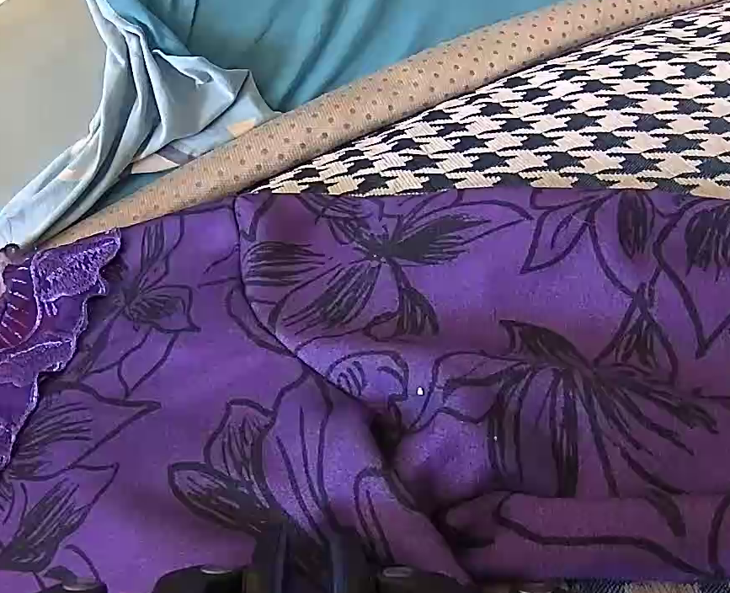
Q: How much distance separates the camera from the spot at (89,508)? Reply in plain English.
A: Close to 7.2 inches.
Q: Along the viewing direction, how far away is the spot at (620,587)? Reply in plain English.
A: It's about 4.9 inches away.
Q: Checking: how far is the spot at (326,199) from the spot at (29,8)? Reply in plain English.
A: Roughly 9.2 inches.
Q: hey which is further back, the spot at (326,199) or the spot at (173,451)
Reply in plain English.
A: The spot at (326,199) is the farther one.
